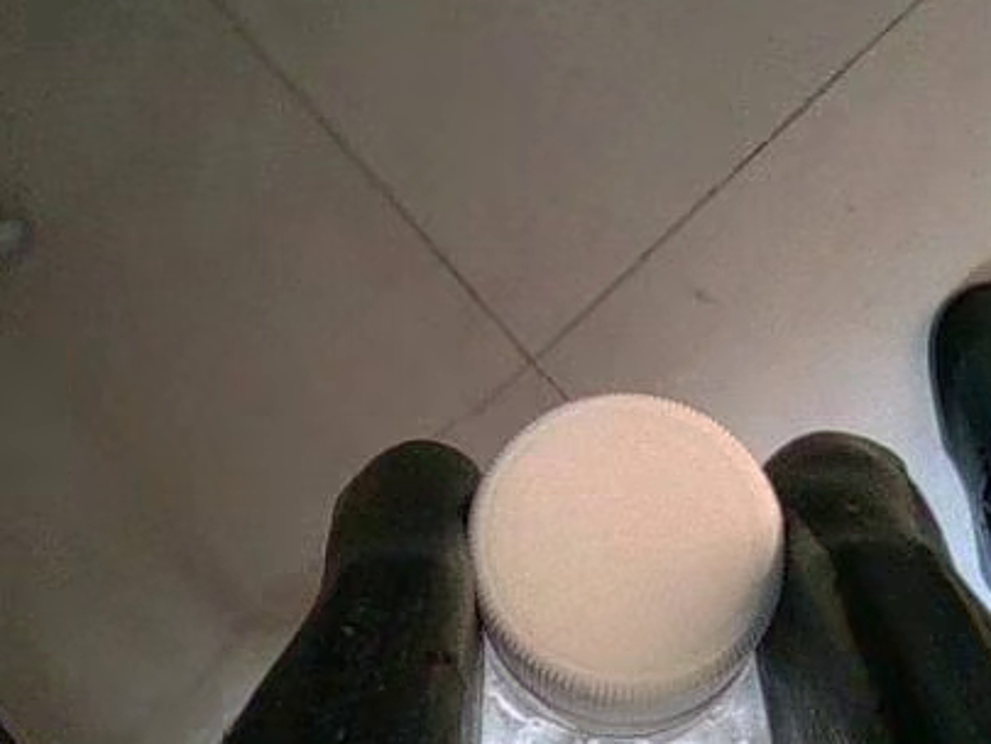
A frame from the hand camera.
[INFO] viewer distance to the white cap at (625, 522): 3.4 in
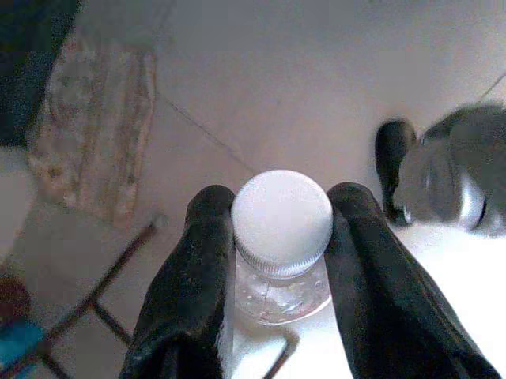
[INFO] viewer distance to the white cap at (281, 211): 3.4 in
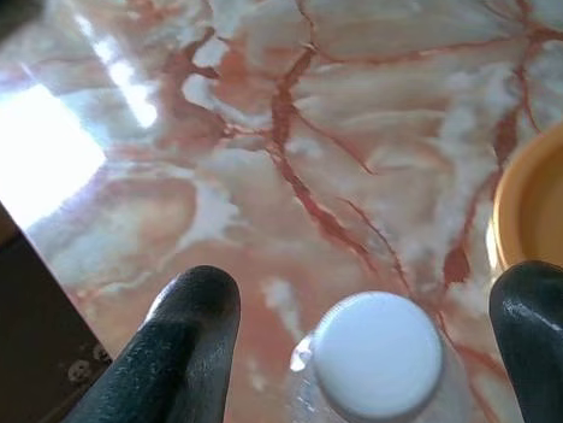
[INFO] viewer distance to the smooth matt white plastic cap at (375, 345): 4.3 in
